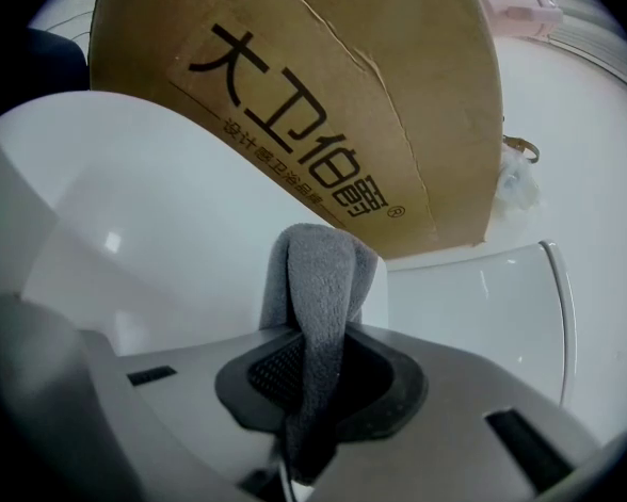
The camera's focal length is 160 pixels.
**Question:** Which is the more faraway one, the point at (x=204, y=312) or the point at (x=298, y=245)?
A. the point at (x=204, y=312)
B. the point at (x=298, y=245)
**Answer:** B

**Question:** Depth reading at the grey cloth at (x=318, y=282)?
A. 168 mm
B. 97 mm
**Answer:** B

**Question:** Quick sanity check: the point at (x=279, y=136) more than 390 mm out from the camera?
A. Yes
B. No
**Answer:** B

**Question:** Estimate how far from the lens the point at (x=224, y=318) is.
A. 38 mm
B. 176 mm
C. 82 mm
D. 18 mm
**Answer:** C

**Question:** Is the point at (x=335, y=145) nearer the camera than the point at (x=214, y=213), or is it the reverse?
A. the point at (x=335, y=145)
B. the point at (x=214, y=213)
**Answer:** B

**Question:** Distance between the point at (x=419, y=325) and the grey cloth at (x=318, y=282) please
A. 408 mm
B. 203 mm
C. 821 mm
**Answer:** B

**Question:** Estimate the distance from the camera to the point at (x=419, y=325).
A. 119 mm
B. 43 mm
C. 198 mm
D. 72 mm
**Answer:** C

